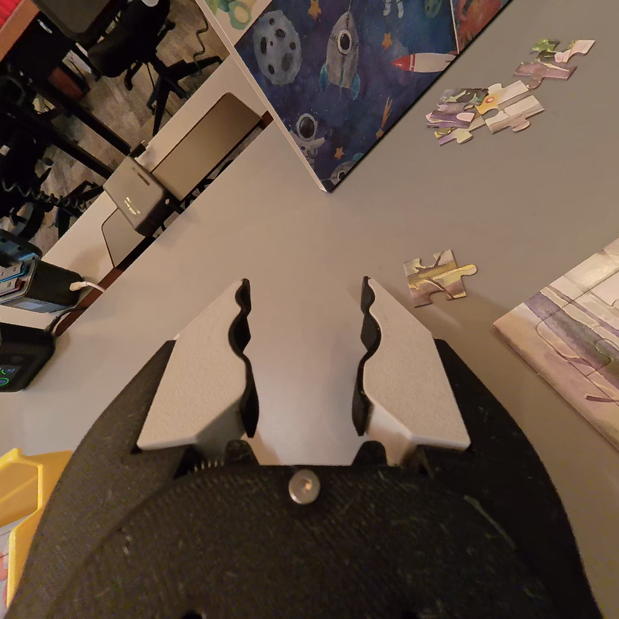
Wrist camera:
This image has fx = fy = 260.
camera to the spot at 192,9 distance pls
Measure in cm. 223.0 centimetres
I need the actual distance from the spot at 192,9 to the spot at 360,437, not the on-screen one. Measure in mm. 3522 millimetres
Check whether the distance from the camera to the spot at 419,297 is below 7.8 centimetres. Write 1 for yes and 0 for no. 0
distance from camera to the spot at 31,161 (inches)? 58.7 inches
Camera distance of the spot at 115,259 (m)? 0.332 metres
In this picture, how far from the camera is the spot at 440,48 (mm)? 202 millimetres
